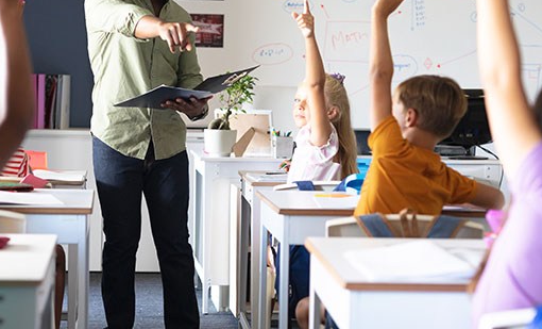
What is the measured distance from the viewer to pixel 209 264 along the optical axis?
396cm

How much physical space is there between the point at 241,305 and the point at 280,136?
44.5 inches

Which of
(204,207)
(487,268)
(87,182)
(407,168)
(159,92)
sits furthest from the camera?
(87,182)

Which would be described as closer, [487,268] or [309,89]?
[487,268]

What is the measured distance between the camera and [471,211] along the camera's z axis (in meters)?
2.27

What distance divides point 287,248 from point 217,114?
2072mm

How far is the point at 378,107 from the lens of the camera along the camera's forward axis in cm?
203

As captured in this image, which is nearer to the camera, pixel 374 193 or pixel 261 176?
pixel 374 193

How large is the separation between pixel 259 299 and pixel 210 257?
4.09 ft

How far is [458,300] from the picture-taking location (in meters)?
1.41

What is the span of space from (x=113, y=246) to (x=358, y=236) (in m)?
1.31

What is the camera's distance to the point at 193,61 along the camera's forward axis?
3.08 m

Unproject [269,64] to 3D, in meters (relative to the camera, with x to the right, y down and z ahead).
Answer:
(-0.01, -0.66, 5.24)

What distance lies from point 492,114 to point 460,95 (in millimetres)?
954

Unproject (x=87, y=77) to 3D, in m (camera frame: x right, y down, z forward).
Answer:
(-1.22, -0.58, 5.24)

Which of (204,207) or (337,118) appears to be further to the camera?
(204,207)

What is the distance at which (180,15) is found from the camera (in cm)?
314

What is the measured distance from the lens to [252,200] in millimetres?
3151

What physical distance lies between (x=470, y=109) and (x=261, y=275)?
1.92 metres

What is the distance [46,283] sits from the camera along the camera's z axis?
1496mm

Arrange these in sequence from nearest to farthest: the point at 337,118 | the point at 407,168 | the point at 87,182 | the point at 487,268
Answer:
the point at 487,268 < the point at 407,168 < the point at 337,118 < the point at 87,182

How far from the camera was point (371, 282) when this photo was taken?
1.40 meters

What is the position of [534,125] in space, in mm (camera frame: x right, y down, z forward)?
(401, -60, 1225)
